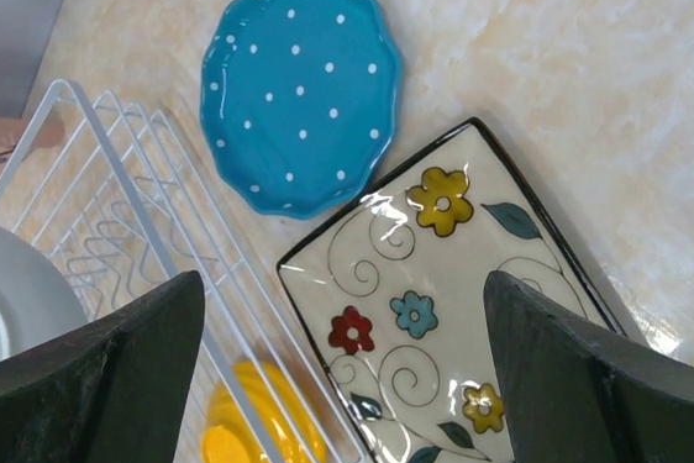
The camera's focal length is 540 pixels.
Under 400 millimeters from my fingertips to the square plate at (385, 272)?
yes
Is the gripper going to be short of the yellow glazed bowl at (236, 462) even after moving 18 millimeters in the direction it points?
yes
how far sideways is the yellow glazed bowl from the tool tip
Roughly is fine.
91 millimeters left
